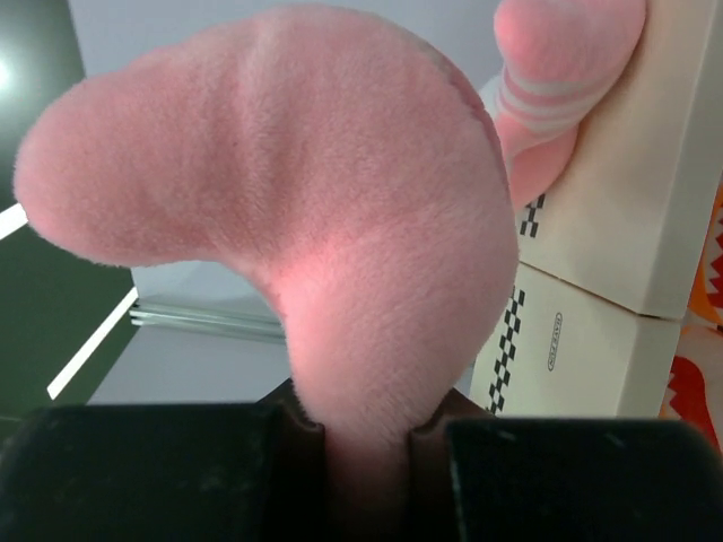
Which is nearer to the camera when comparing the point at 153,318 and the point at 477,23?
the point at 477,23

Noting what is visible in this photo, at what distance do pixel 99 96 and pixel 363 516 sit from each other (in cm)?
7.7

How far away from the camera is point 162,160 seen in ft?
0.218

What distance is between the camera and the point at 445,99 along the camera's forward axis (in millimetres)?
76

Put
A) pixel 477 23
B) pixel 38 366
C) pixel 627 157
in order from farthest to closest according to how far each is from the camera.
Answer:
pixel 38 366 → pixel 477 23 → pixel 627 157

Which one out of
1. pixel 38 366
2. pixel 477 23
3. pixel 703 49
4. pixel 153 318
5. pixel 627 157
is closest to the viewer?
pixel 703 49

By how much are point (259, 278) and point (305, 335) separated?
1.4 cm

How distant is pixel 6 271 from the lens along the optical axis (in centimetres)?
184.7

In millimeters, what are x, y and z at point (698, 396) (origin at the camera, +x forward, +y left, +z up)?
(317, -241, -91)

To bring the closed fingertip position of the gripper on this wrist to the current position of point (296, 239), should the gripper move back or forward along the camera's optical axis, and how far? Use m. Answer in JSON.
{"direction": "back", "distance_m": 0.077}

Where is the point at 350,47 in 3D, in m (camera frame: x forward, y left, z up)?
(0.074, 0.003, 0.038)

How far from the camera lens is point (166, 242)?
0.072 meters

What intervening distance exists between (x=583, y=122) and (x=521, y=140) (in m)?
0.060

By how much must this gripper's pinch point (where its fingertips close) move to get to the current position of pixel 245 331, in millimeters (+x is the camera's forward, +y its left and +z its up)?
(574, 200, -79)

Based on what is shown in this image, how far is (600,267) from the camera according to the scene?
25.3 cm

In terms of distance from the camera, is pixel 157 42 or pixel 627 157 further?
pixel 157 42

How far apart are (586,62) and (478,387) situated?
1.035 feet

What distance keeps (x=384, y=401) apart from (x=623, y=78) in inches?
10.80

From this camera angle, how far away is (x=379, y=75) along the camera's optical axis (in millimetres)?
74

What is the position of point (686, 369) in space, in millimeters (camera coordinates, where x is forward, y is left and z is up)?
(330, -242, -74)

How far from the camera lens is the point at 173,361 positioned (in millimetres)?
677

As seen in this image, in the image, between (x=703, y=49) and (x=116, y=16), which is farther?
(x=116, y=16)

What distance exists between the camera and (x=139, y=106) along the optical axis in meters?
0.068

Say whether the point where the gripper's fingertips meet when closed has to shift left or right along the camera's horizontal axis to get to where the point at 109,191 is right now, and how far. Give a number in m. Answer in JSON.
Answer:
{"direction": "left", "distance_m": 0.040}

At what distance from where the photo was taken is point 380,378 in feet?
0.215

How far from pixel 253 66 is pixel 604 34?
0.232 meters

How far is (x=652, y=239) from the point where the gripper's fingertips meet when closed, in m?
0.153
